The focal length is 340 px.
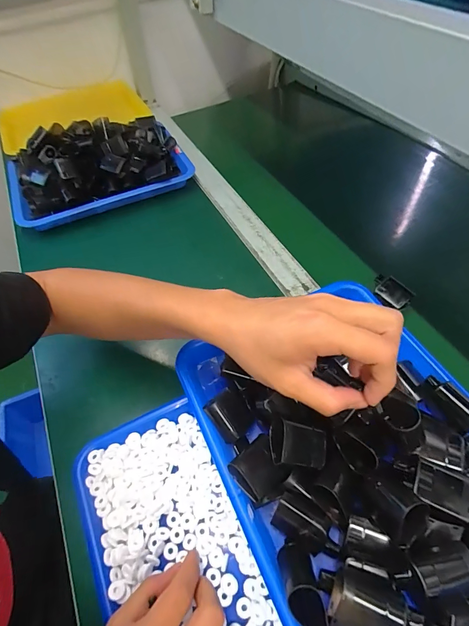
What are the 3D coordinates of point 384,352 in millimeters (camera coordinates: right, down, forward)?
(90, 24, 205)

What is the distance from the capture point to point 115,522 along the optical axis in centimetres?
30.4

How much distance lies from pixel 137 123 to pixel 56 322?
1.840 feet

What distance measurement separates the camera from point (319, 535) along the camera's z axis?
270 millimetres

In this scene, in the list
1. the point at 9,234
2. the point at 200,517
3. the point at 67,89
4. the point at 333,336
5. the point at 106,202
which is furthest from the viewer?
the point at 9,234

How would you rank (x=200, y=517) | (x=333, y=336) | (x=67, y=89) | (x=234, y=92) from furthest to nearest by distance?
(x=234, y=92), (x=67, y=89), (x=200, y=517), (x=333, y=336)

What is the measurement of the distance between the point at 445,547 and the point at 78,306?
36.9cm

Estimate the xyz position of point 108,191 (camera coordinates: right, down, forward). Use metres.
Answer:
(-0.226, -0.217, 0.605)

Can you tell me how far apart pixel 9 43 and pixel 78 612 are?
102.5 centimetres

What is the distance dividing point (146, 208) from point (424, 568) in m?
0.63

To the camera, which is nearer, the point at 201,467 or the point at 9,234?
the point at 201,467

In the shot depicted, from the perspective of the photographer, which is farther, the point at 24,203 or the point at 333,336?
the point at 24,203

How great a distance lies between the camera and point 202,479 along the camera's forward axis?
1.095ft

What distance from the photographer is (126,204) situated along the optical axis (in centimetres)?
63.2

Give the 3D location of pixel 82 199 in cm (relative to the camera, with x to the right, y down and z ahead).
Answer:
(-26.3, -19.5, 58.0)

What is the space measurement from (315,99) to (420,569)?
43.20 inches

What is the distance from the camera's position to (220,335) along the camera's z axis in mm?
257

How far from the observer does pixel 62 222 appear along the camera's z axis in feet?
1.95

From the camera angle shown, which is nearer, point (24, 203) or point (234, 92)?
point (24, 203)

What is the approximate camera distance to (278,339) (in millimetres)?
222

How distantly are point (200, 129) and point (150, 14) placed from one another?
1.041ft

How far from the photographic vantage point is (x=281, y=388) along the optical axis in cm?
23.2

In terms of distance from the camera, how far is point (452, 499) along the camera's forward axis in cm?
25.7
